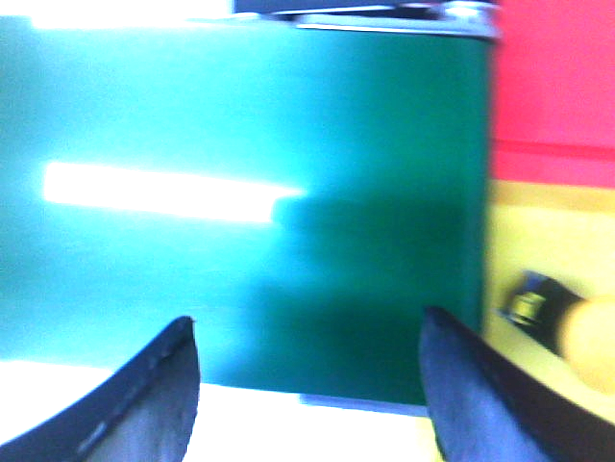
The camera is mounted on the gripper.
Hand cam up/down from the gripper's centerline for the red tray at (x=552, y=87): up
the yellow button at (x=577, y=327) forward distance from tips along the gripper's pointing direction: 6 cm
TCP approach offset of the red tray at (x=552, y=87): 17 cm
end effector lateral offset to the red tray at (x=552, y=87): right: 13 cm
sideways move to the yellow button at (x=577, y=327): right: 10 cm
